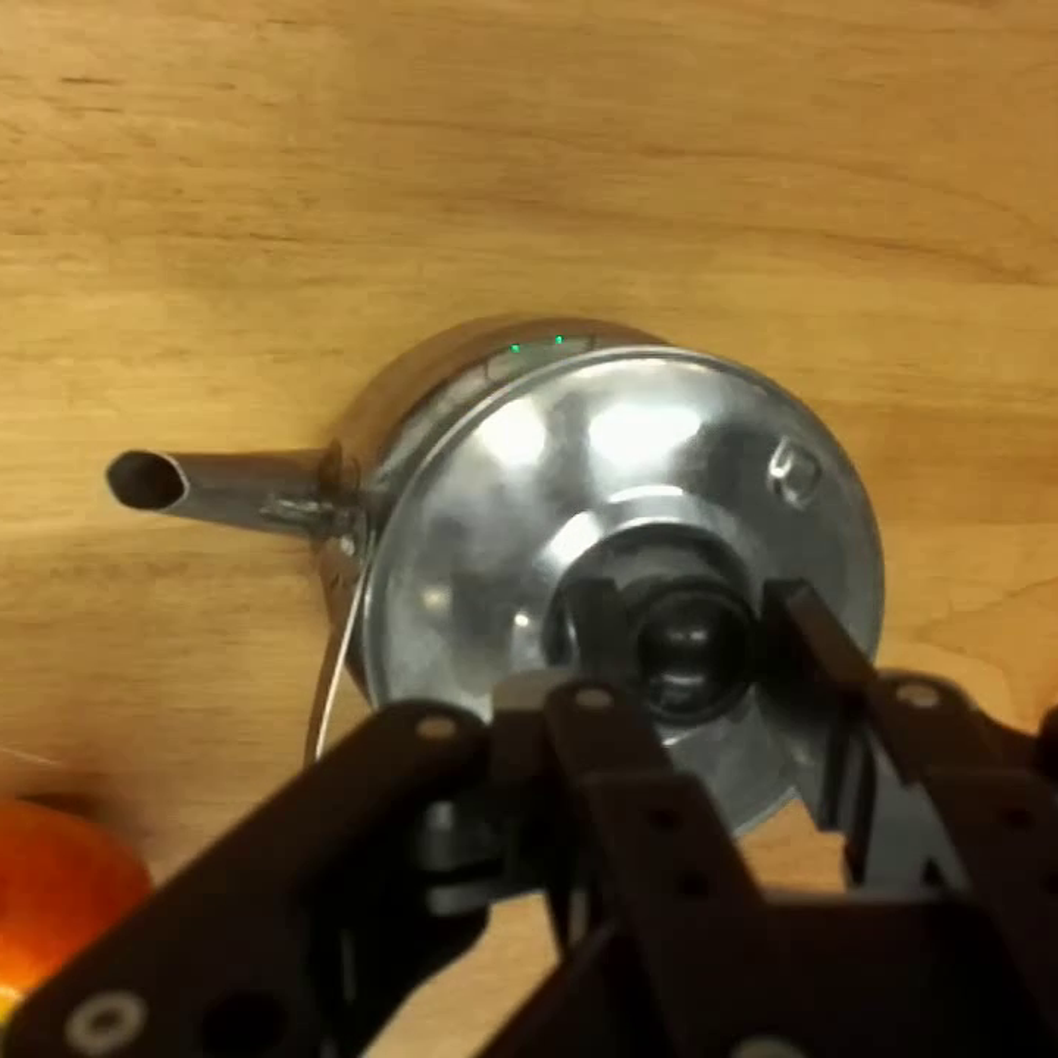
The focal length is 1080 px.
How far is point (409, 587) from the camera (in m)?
0.182
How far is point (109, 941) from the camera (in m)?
0.088
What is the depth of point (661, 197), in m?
0.299
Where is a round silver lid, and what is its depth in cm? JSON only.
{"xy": [642, 443], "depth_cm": 18.1}
